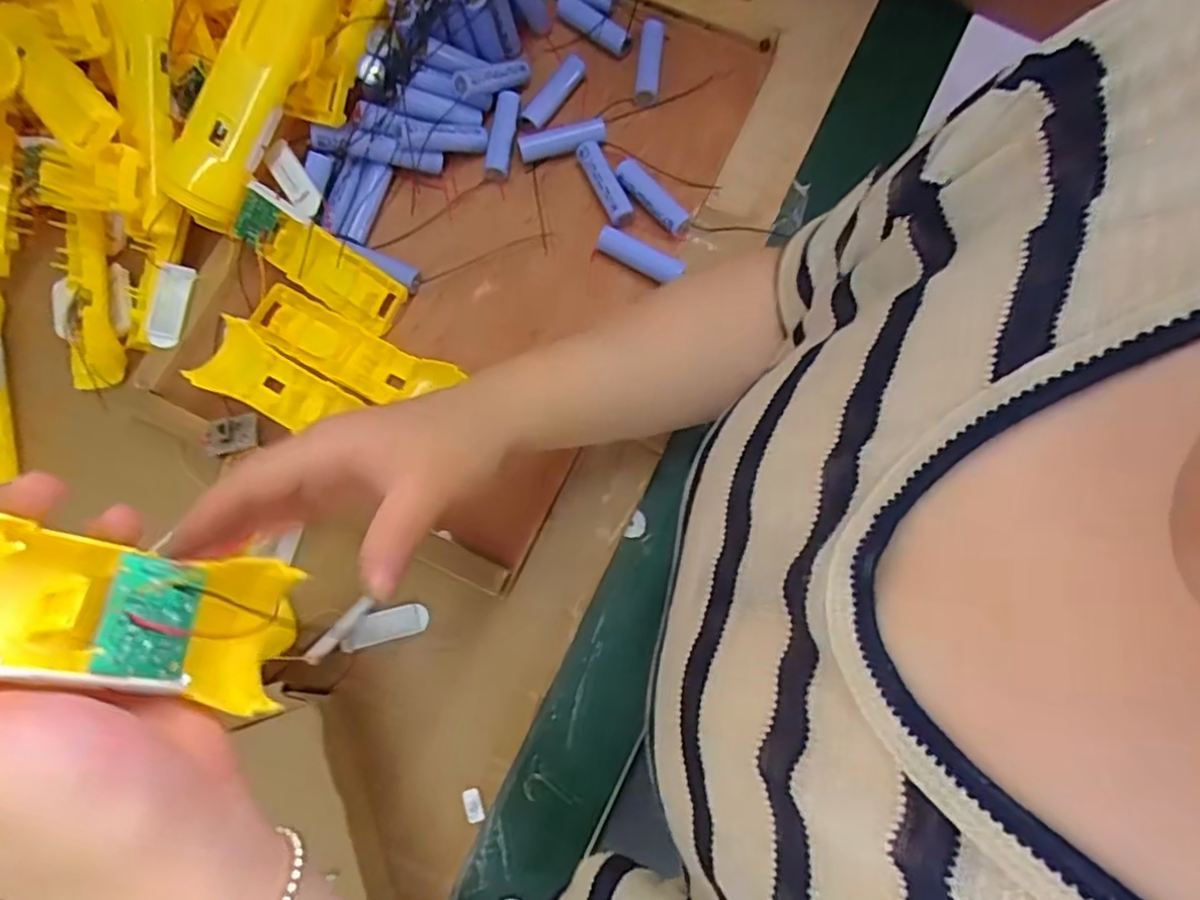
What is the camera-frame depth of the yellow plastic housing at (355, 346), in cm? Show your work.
Edge pixels: (261, 300), (446, 387)
Physical size across the view ≈ 14.3 cm
Apparent size = √((446 − 261)² + (387 − 300)²) = 204 px
Focal length ≈ 670 px
Depth = focal length × physical size ÷ apparent size = 670 × 14.3 ÷ 204 = 47.0 cm
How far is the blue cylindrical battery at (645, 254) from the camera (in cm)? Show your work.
Edge pixels: (598, 236), (679, 277)
Physical size across the view ≈ 6.6 cm
Apparent size = √((679 − 598)² + (277 − 236)²) = 91 px
Depth = focal length × physical size ÷ apparent size = 670 × 6.6 ÷ 91 = 48.6 cm
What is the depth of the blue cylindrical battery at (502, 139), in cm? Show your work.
Edge pixels: (509, 90), (495, 177)
Physical size across the view ≈ 6.6 cm
Apparent size = √((509 − 495)² + (177 − 90)²) = 88 px
Depth = focal length × physical size ÷ apparent size = 670 × 6.6 ÷ 88 = 50.2 cm
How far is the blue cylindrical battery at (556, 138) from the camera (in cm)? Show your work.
Edge pixels: (518, 151), (606, 130)
Physical size across the view ≈ 6.8 cm
Apparent size = √((606 − 518)² + (151 − 130)²) = 90 px
Depth = focal length × physical size ÷ apparent size = 670 × 6.8 ÷ 90 = 50.6 cm
